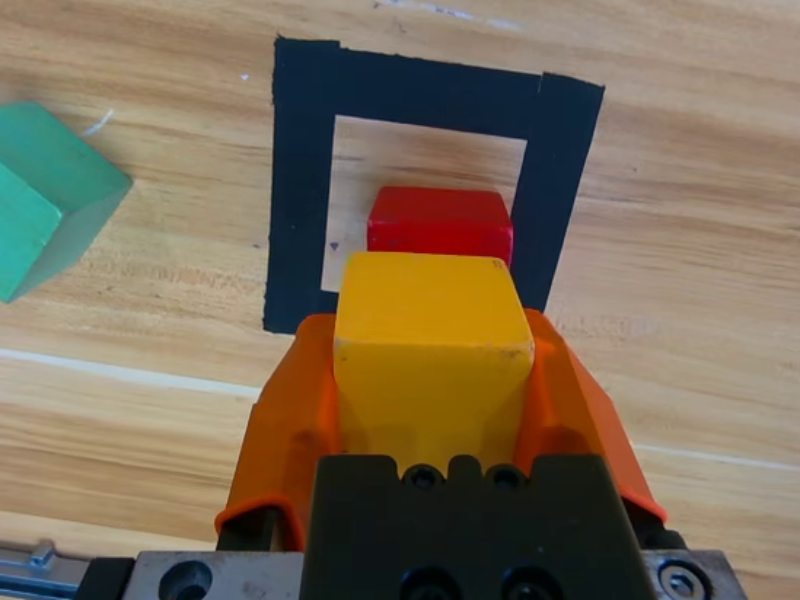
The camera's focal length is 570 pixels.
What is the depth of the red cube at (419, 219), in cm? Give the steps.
Actual span ≈ 3.9 cm
Opposite edges: (370, 214), (512, 230)
Apparent span = √((512 - 370)² + (230 - 214)²) = 143 px
Distance = focal length × actual span / apparent span = 570 × 3.9 / 143 = 15.5 cm
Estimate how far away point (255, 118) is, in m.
0.19
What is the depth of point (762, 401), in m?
0.22
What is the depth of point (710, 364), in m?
0.21
